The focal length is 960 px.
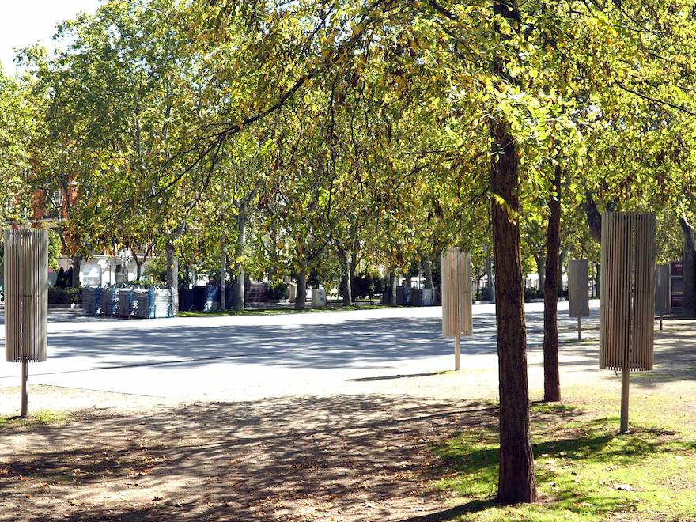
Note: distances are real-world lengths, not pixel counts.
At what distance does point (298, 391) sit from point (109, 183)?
6.62 metres

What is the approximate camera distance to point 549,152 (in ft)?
23.9

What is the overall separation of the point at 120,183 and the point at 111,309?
112ft

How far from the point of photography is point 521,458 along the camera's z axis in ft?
22.9

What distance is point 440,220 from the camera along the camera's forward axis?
363 inches

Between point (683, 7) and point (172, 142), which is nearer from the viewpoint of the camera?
point (172, 142)

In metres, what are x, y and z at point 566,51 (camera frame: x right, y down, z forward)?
(1.78, -1.71, 7.99)

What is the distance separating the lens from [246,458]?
8821 millimetres

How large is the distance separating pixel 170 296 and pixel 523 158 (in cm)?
3701

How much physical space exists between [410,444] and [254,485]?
7.33 feet

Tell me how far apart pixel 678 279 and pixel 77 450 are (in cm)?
3520

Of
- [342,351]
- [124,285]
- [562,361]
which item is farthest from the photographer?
[124,285]

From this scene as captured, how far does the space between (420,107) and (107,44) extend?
35682 millimetres

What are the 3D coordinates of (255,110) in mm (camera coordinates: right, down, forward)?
(-744, -1205, 7658)

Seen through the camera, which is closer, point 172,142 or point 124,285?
point 172,142

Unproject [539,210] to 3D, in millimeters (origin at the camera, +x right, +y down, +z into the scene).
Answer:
(1742, -458, 8926)

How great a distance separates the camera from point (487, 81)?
5.83m

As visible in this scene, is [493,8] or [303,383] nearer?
[493,8]

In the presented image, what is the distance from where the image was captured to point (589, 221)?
74.1ft

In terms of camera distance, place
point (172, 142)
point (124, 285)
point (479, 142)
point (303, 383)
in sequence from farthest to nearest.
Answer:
point (124, 285), point (303, 383), point (172, 142), point (479, 142)

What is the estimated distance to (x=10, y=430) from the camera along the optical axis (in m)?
10.1

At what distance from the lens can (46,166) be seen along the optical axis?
48.0m

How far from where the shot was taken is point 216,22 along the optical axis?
26.0ft
